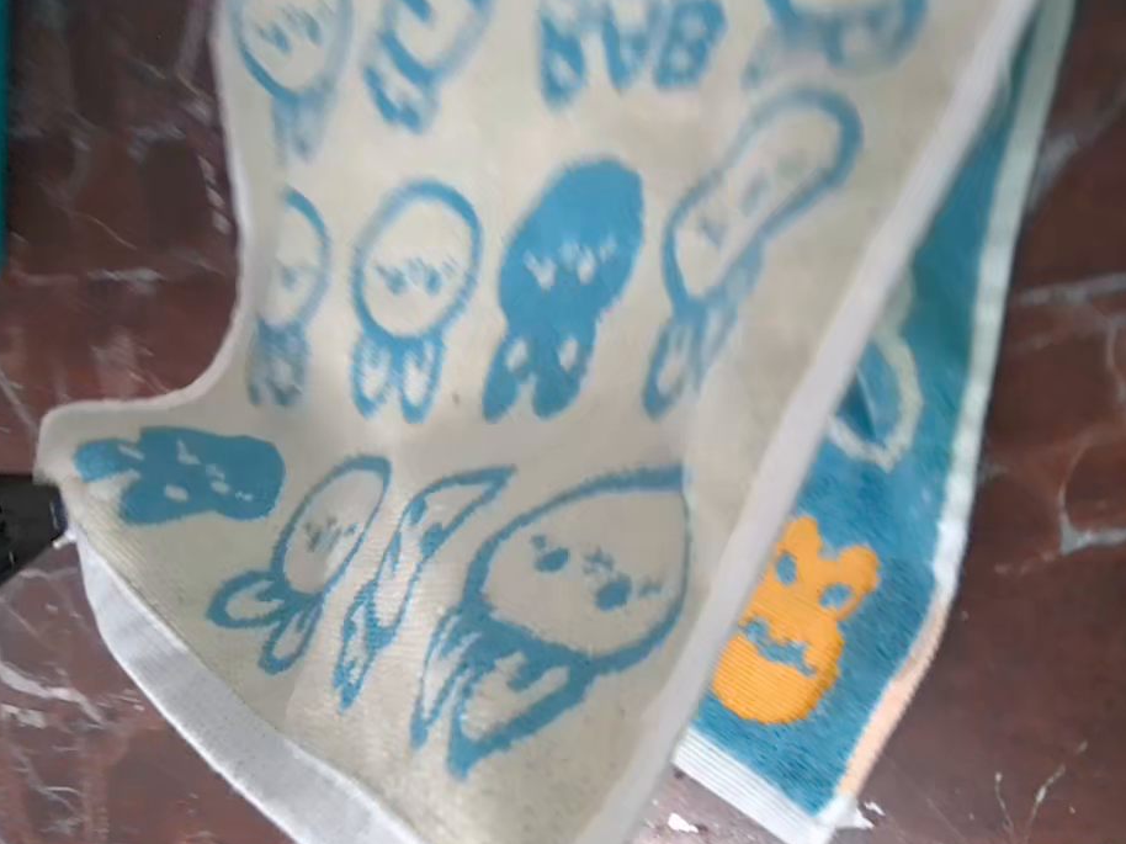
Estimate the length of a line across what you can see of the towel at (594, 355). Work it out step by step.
True size: about 24.1 cm
Opposite edges: (240, 281), (972, 434)
Apparent size = sqrt((972 - 240)^2 + (434 - 281)^2) = 748 px
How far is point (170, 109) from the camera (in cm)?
32.7
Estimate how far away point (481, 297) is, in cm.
25.5
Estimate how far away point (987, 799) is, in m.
0.219
